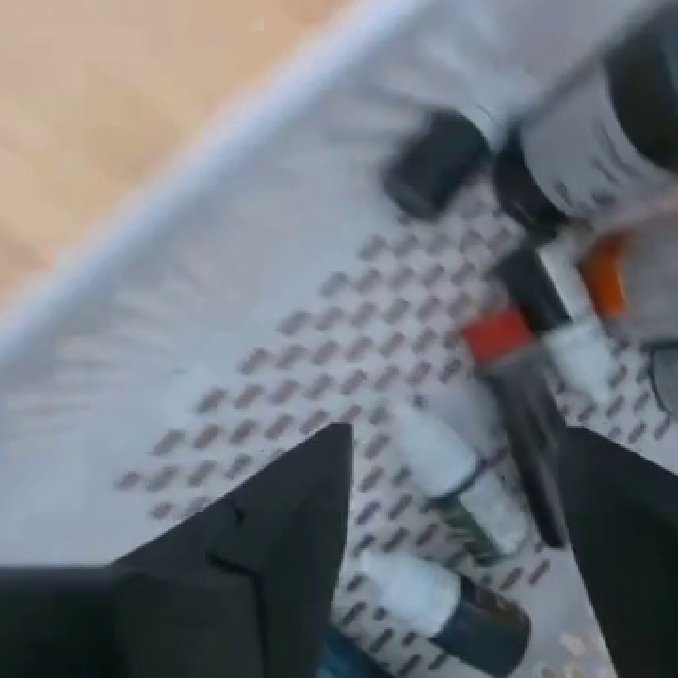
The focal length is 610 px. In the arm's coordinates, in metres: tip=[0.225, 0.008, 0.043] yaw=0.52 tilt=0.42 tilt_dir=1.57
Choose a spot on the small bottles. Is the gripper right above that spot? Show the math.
Small bottles: at (452, 494)
Going straight down, the gripper lands at: (401, 411)
Error right in the image: about 0.012 m
Error up in the image: about -0.022 m
Image right, in the arm's axes = (cos(yaw), sin(yaw)) = (cos(0.52), sin(0.52)) = (0.868, 0.497)
Image up, in the arm's axes = (-sin(yaw), cos(yaw)) = (-0.497, 0.868)
Move = error right * image right + error up * image up = 0.012 * (0.868, 0.497) + (-0.022) * (-0.497, 0.868) = (0.021, -0.013) m
New position = tip + move = (0.225, 0.008) + (0.021, -0.013) = (0.246, -0.005) m
Distance to move = sqrt(0.021^2 + (-0.013)^2) = 0.025 m
Lined up (within 0.02 m)? 0.025 >= 0.02, so no
